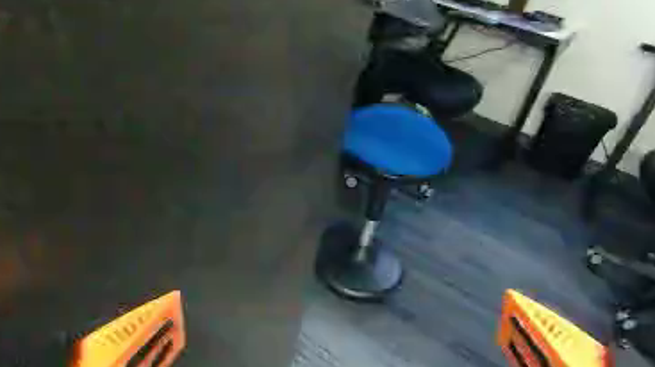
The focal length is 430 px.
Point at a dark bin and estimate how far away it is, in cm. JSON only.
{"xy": [575, 125], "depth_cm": 235.5}
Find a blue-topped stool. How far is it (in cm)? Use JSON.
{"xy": [393, 143], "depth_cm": 115.8}
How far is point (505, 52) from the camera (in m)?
2.61
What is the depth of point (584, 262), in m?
1.83
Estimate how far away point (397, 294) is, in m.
1.46
